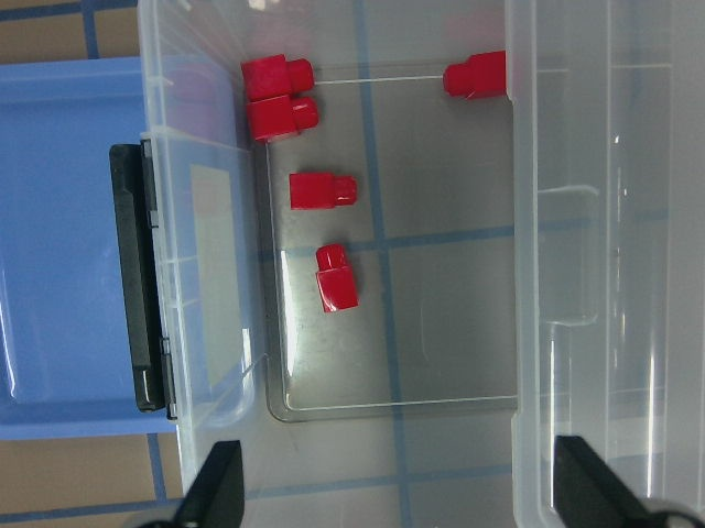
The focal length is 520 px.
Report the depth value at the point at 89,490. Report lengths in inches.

20.5

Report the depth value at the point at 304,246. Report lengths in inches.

18.8

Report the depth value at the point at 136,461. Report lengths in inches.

20.3

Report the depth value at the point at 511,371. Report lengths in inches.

19.8

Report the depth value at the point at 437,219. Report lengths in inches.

18.7

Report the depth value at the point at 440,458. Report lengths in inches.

20.5

